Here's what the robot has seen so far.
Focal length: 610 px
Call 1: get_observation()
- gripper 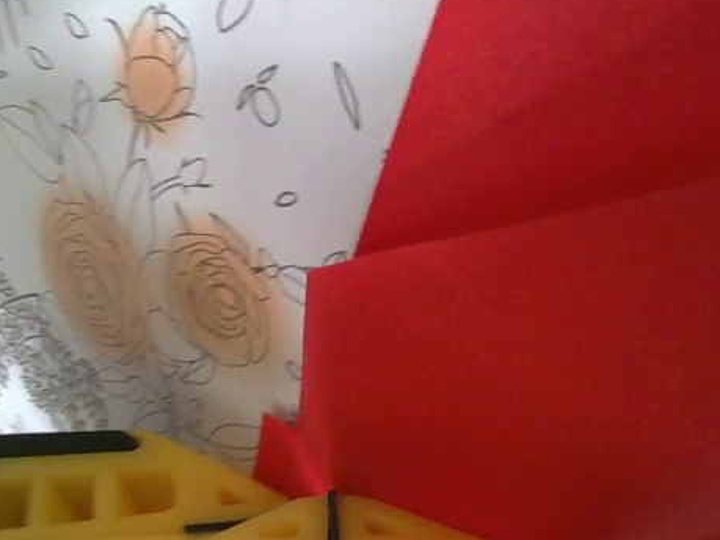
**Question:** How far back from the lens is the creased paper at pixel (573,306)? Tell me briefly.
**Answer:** Looks like 6.8cm.

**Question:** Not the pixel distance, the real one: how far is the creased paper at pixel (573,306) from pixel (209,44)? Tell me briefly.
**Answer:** I get 6.3cm.

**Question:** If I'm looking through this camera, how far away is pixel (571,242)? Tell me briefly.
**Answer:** It's roughly 6.6cm from the lens.

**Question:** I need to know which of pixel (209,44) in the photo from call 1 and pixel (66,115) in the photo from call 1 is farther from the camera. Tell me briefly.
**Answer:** I think pixel (66,115) in the photo from call 1.

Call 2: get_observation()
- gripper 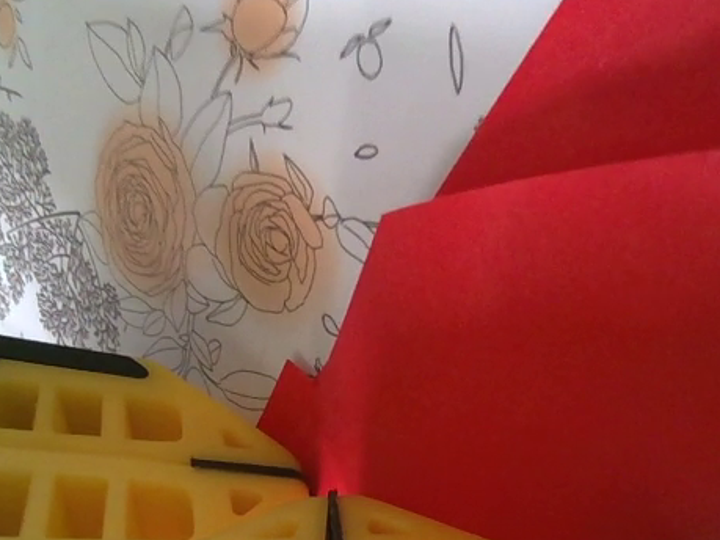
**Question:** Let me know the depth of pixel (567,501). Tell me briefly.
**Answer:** Close to 7.5cm.

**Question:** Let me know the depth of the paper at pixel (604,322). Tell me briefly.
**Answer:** 7.0cm or so.

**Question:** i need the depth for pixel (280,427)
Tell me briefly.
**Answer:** 11.5cm from the camera.

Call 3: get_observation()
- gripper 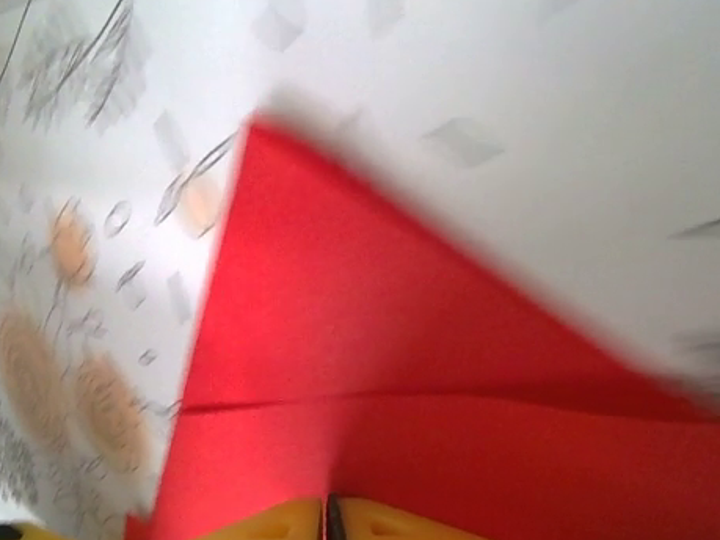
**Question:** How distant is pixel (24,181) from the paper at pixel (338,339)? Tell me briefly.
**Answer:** 9.8cm

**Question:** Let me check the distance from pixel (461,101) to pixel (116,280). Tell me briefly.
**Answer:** Around 8.2cm.

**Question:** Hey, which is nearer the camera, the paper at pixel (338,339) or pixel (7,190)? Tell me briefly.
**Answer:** The paper at pixel (338,339) is closer.

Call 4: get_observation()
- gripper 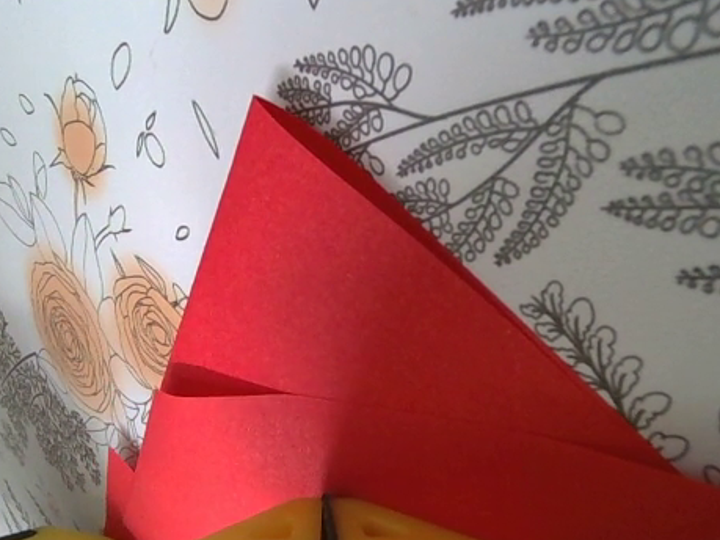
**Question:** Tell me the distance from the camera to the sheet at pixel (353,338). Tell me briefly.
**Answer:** The sheet at pixel (353,338) sits about 7.5cm away.

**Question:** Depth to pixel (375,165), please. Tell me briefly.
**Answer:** The depth is 6.8cm.

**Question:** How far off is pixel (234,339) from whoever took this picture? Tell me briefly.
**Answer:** That's 9.1cm.

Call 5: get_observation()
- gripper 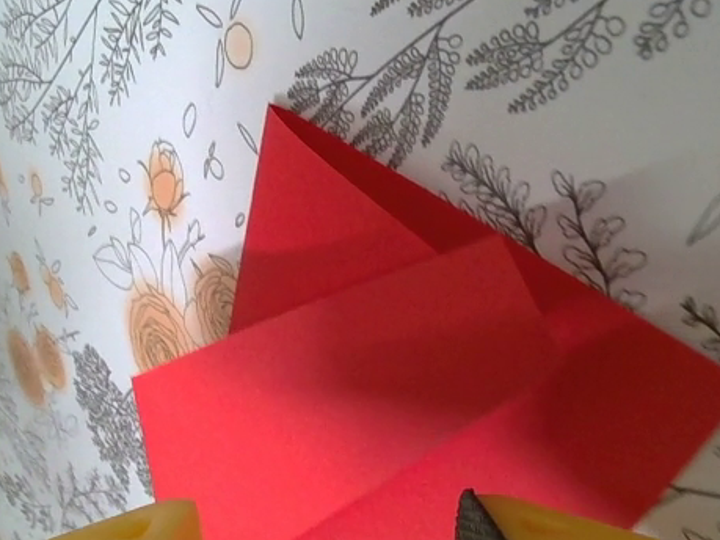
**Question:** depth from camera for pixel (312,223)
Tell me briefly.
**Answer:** Pixel (312,223) sits about 11.6cm away.

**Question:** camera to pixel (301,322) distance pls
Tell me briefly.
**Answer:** Somewhere near 10.9cm.

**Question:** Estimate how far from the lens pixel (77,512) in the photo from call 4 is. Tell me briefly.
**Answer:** Depth: 18.3cm.

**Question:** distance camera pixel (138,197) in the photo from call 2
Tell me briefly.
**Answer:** Roughly 13.6cm.

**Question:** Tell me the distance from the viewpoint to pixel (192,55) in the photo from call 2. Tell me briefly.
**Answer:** Somewhere near 11.7cm.

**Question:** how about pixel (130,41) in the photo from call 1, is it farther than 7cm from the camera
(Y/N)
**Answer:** Y

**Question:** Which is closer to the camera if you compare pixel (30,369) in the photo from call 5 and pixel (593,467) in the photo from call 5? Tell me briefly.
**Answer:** Going with pixel (593,467) in the photo from call 5.

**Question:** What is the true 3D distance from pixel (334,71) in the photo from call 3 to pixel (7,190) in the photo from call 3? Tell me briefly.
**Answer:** It's about 10.7cm.

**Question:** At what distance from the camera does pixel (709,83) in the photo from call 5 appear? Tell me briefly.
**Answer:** About 7.3cm from the camera.

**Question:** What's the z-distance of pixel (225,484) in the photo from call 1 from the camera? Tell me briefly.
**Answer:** Estimated at 11.1cm.

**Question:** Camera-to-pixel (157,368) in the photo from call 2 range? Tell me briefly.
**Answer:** Approximately 11.6cm.

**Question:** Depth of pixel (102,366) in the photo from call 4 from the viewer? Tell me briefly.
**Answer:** 13.4cm from the camera.

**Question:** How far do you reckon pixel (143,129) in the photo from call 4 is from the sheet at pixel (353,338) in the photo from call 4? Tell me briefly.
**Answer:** roughly 4.9cm

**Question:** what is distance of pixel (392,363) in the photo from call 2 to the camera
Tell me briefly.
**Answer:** 9.1cm or so.

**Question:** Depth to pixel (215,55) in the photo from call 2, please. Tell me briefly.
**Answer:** Around 11.3cm.

